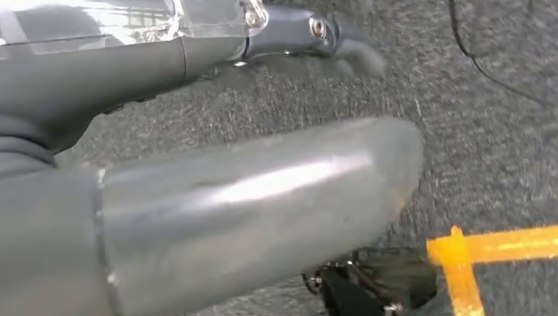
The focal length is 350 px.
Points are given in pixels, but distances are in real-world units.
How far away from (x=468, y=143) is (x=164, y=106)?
59.9 centimetres

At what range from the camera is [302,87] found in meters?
0.616

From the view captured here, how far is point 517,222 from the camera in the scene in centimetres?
46.6

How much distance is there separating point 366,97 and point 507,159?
221mm

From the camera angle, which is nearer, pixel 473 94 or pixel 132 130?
pixel 473 94

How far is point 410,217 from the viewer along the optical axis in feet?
1.745

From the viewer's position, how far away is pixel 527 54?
45.9cm

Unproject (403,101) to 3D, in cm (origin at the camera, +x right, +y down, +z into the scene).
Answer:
(19.4, -8.8, 53.6)

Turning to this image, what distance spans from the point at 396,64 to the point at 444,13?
101mm

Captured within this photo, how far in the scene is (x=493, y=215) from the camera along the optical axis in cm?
47.9

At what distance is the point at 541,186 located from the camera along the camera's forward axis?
0.453 metres

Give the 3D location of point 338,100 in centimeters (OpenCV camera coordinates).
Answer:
(10.1, -9.7, 58.4)

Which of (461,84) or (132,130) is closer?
(461,84)

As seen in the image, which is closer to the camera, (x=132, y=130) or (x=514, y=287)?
(x=514, y=287)

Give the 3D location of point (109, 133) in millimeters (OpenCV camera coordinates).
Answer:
(-404, -60, 850)

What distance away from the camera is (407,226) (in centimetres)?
53.3

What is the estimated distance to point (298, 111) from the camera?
618mm

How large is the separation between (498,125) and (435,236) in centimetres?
18.4

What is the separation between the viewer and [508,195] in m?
0.470

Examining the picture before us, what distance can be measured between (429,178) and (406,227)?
8.3 centimetres

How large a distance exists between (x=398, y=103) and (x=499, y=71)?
0.470ft
